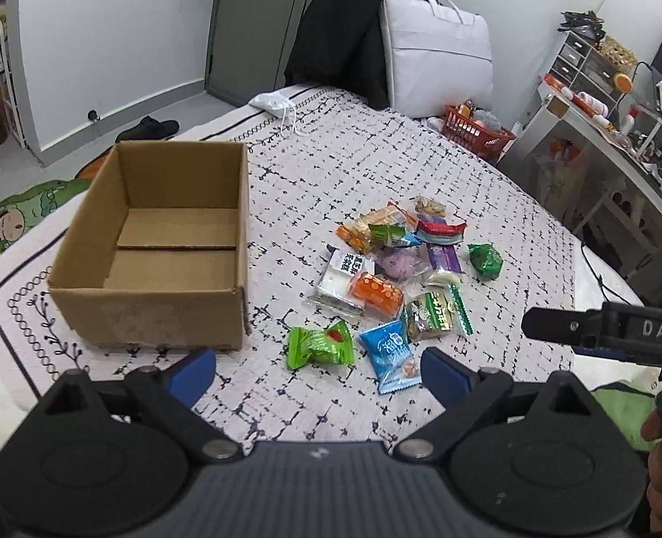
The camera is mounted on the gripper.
Operator: How much farther off is point (223, 76) than the open cardboard box at pixel (159, 245)?
(a) 1898 mm (b) 3280 mm (c) 5670 mm (d) 1098 mm
Robot: (d)
Operator: How much farther off is the patterned bedspread at pixel (367, 159) than the green candy wrapper at pixel (319, 344)?
(a) 260 mm (b) 176 mm (c) 120 mm
Robot: (a)
Operator: How much farther off is the white packet at pixel (344, 272) than the blue packet at pixel (390, 353)?
(a) 51 mm (b) 83 mm
Robot: (a)
Operator: How much farther off is point (203, 6) than point (80, 391)?
(a) 1724 mm (b) 662 mm (c) 1068 mm
Robot: (c)
Operator: How much farther off is point (231, 91) than point (187, 35)?
(a) 55 mm (b) 277 mm (c) 162 mm (d) 94 mm
Robot: (b)
Operator: please estimate depth for point (337, 356)
(a) 288 mm (b) 472 mm
Robot: (a)
